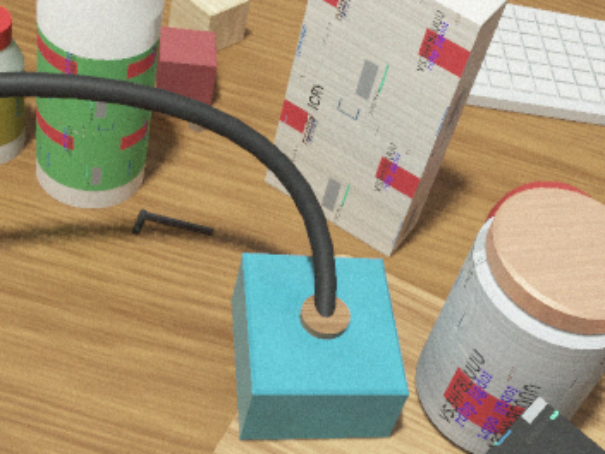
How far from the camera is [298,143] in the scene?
59.0 cm

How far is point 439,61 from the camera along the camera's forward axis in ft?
1.630

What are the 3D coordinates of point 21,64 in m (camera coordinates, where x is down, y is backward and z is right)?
(-0.092, -0.559, -0.156)

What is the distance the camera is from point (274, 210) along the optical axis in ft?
2.006

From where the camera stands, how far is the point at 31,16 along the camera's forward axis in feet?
2.265

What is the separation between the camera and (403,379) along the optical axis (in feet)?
1.600

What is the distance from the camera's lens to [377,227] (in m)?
0.593

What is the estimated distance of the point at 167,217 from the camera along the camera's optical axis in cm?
58.6

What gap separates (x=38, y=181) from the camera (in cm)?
59.1

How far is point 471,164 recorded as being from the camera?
678mm

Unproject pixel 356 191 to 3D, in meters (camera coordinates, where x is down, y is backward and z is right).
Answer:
(-0.022, -0.585, 0.033)
